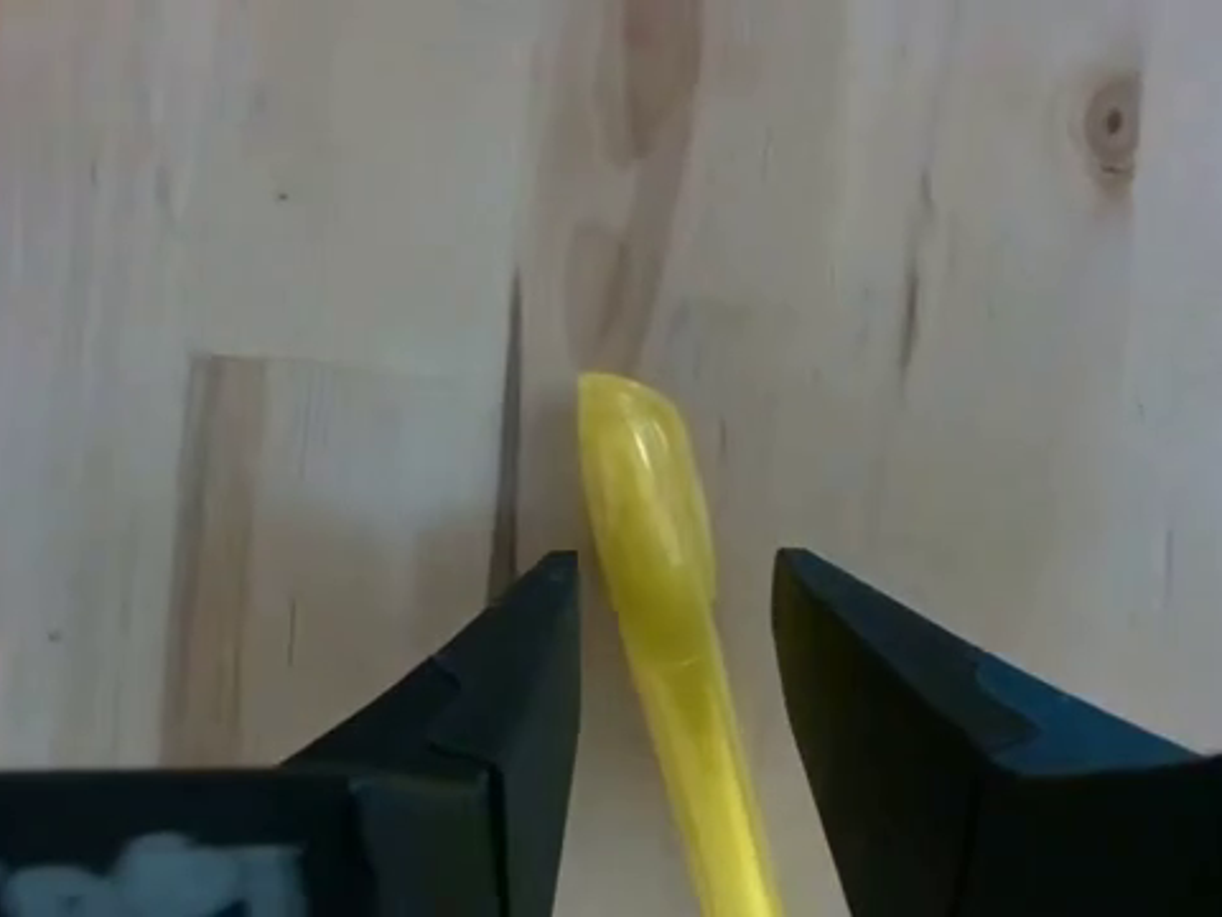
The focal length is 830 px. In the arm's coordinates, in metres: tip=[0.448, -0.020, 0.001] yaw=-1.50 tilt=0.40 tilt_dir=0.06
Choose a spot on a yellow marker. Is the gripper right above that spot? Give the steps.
Yellow marker: at (658, 574)
Spot straight below the gripper: (692, 590)
Gap right in the picture ≈ -0.005 m
Gap up in the picture ≈ 0.002 m
Picture right, in the arm's axes = (cos(yaw), sin(yaw)) = (cos(-1.50), sin(-1.50)) = (0.071, -0.997)
Picture up, in the arm's axes = (-sin(yaw), cos(yaw)) = (0.997, 0.071)
Move = gap right × picture right + gap up × picture up = -0.005 × (0.071, -0.997) + 0.002 × (0.997, 0.071) = (0.002, 0.005) m
New position = tip + move = (0.448, -0.020) + (0.002, 0.005) = (0.450, -0.015) m
Distance to move = √(0.002² + 0.005²) = 0.005 m
Lined up (within 0.02 m)? 0.005 < 0.02, so yes
